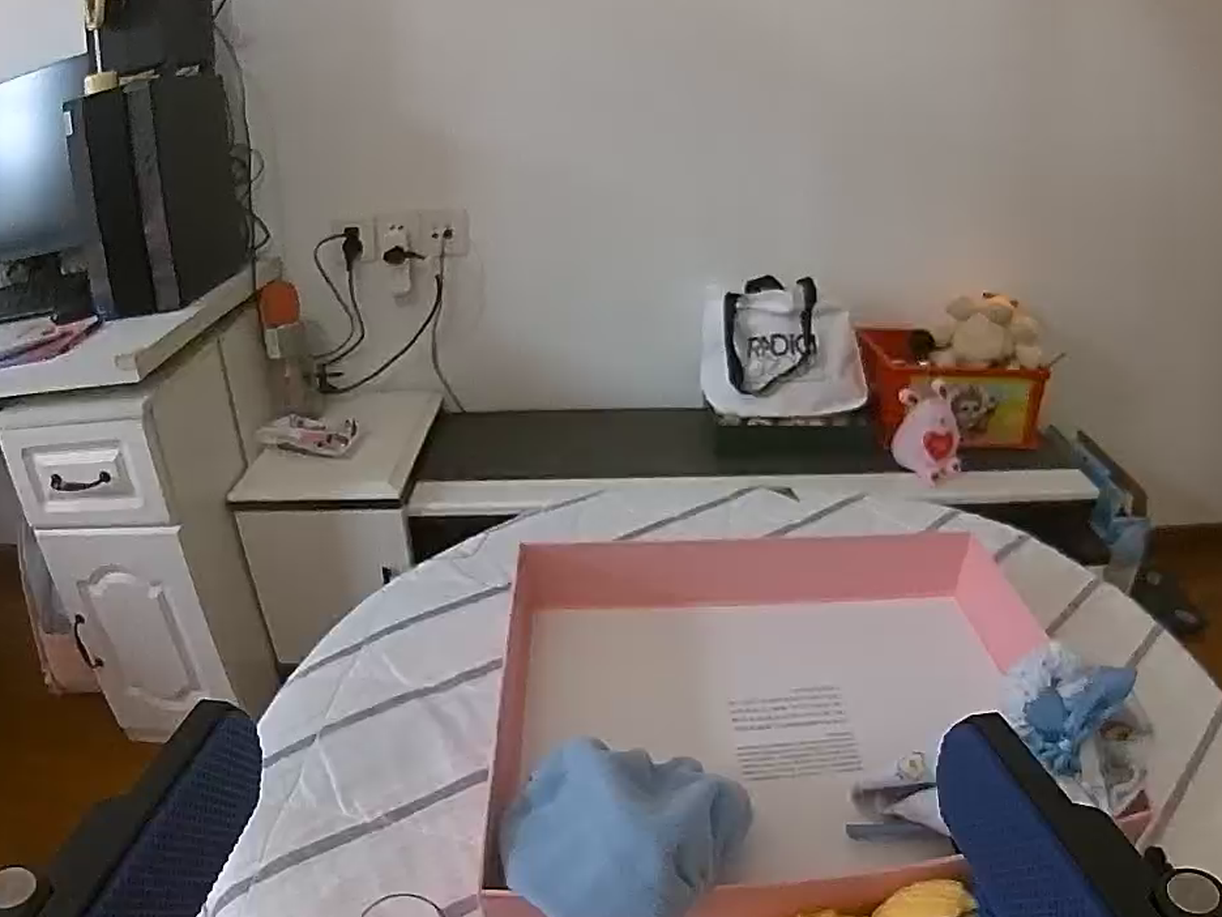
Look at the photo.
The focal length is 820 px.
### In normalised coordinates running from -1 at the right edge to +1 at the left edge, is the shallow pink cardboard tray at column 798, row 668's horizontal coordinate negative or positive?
negative

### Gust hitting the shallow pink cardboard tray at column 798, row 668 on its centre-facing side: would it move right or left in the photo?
right

